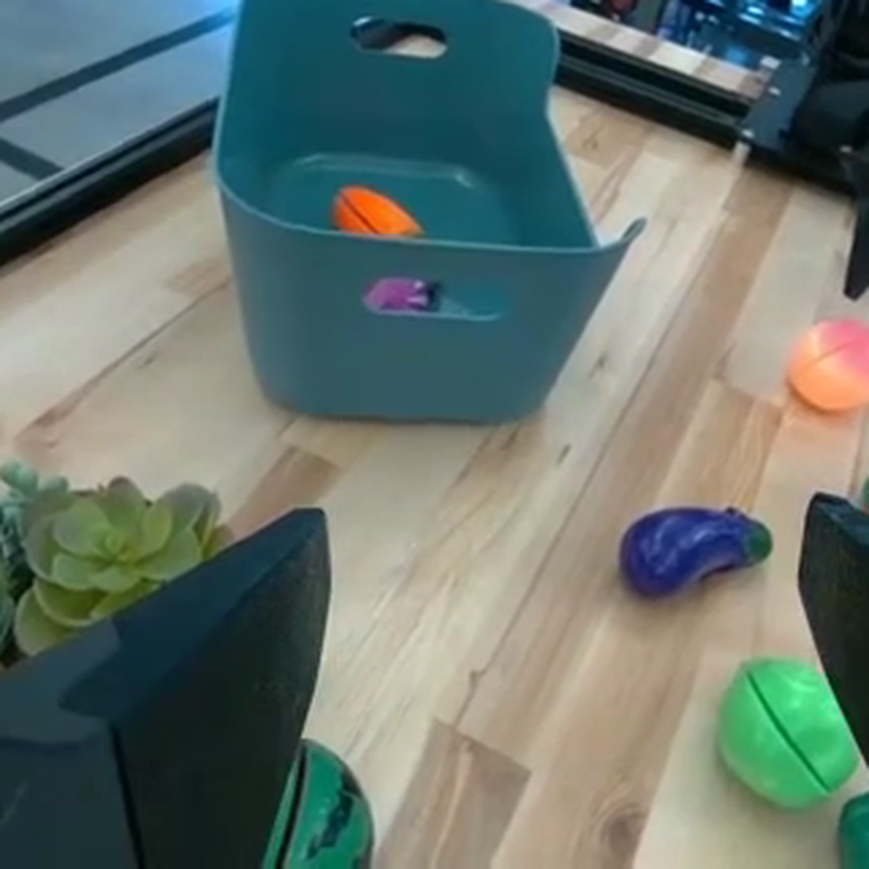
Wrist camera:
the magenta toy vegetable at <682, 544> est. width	31 millimetres
